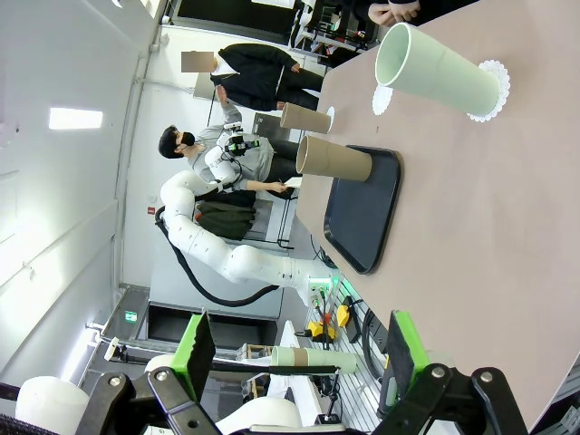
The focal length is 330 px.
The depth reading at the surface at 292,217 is 4.93 m.
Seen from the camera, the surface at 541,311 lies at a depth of 0.27 m.
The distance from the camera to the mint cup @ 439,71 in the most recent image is 0.33 m.
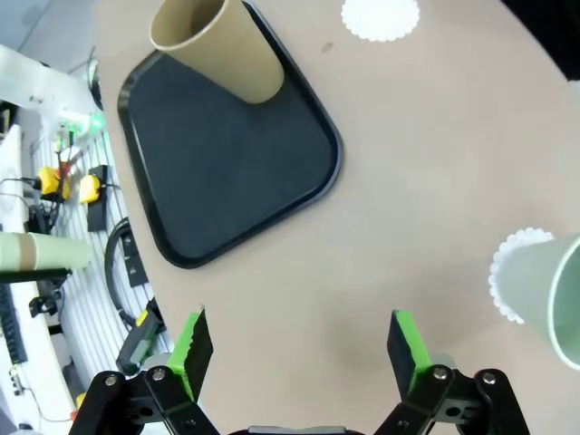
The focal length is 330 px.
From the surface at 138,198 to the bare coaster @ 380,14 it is 0.41 m.
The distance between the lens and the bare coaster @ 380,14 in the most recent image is 0.33 m.
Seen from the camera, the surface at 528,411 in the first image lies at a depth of 0.24 m.
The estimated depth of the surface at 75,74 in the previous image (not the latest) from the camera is 2.25 m.
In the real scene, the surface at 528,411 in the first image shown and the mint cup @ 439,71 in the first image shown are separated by 0.40 m, point to point.
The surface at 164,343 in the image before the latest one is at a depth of 4.76 m.
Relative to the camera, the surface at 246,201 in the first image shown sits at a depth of 4.48 m.
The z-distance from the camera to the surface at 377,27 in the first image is 2.72 m.
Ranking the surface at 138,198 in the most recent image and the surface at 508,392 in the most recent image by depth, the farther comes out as the surface at 138,198 in the most recent image.
